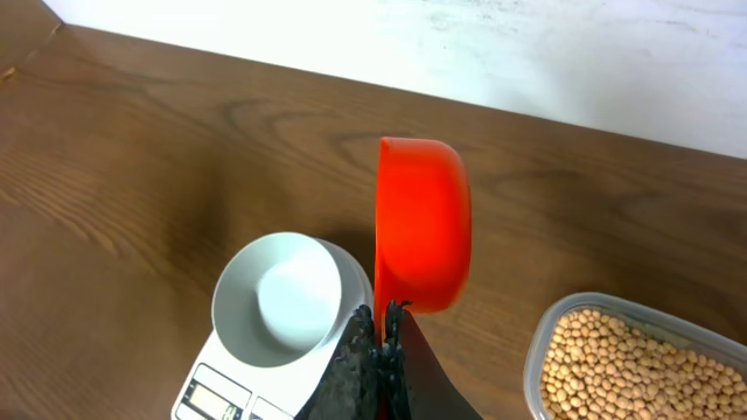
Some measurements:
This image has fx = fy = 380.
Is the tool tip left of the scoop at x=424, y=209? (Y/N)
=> Y
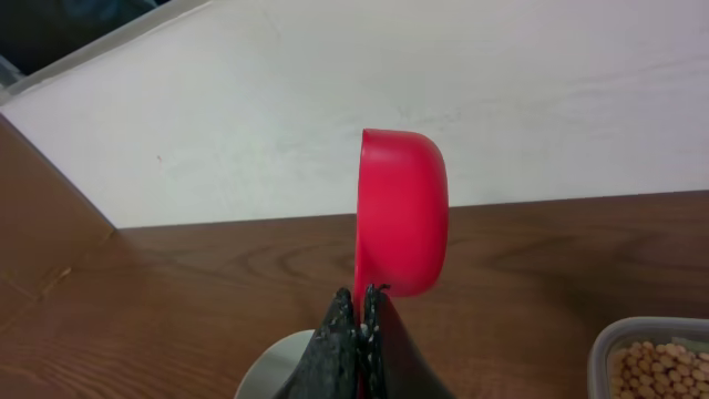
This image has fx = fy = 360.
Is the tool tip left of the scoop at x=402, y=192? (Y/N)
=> Y
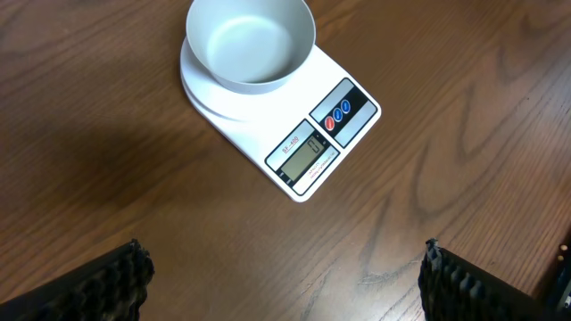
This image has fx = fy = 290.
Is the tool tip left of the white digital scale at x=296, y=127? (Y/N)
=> Y
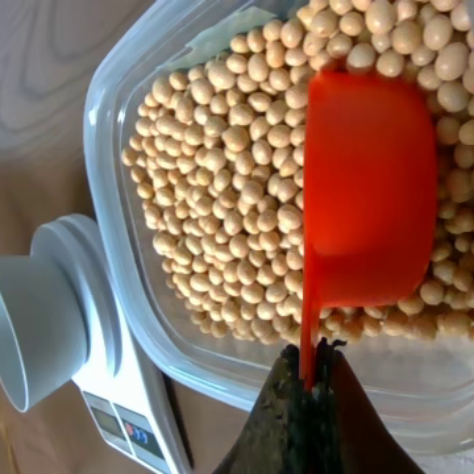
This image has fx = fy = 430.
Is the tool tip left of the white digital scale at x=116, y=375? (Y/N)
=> N
